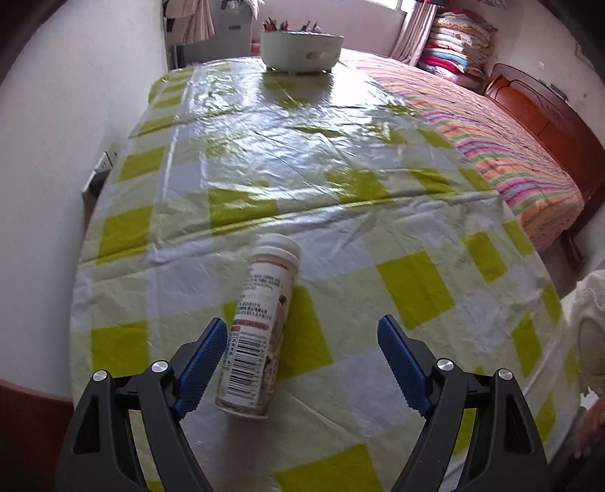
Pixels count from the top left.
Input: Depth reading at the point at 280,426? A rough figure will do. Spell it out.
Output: One hundred five millimetres.
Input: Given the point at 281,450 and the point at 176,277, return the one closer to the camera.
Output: The point at 281,450.
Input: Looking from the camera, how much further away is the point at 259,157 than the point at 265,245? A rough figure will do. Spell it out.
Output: Eighty-eight millimetres.
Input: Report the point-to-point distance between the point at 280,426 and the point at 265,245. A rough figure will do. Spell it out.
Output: One hundred eight millimetres.
